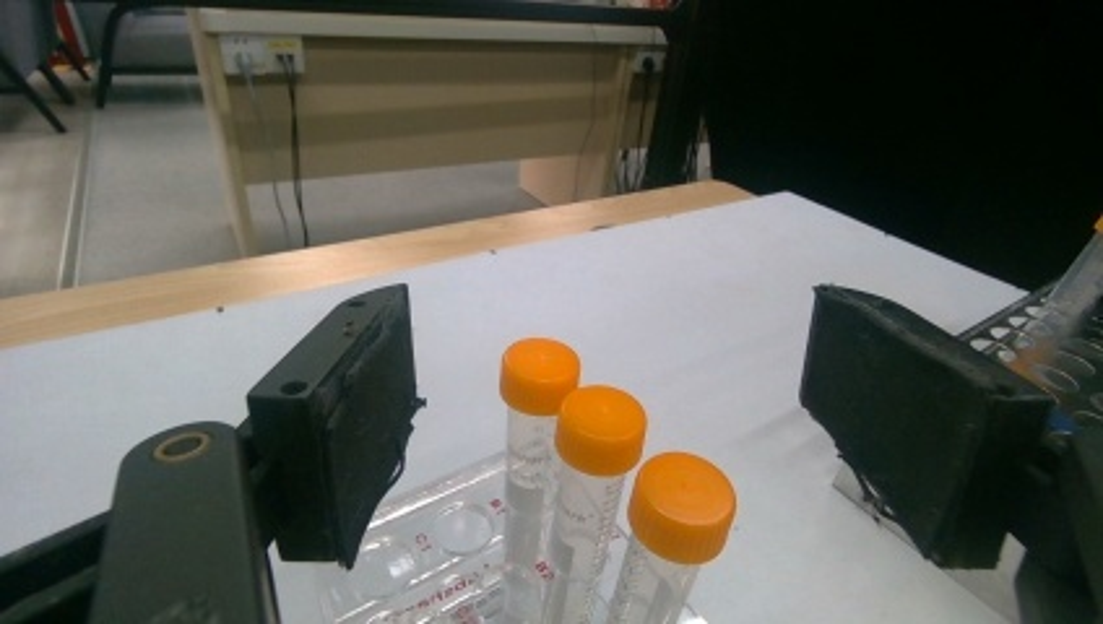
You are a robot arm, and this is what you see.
width of the bright orange screw cap near 682,492: 2 cm
measured depth of the bright orange screw cap near 682,492: 11 cm
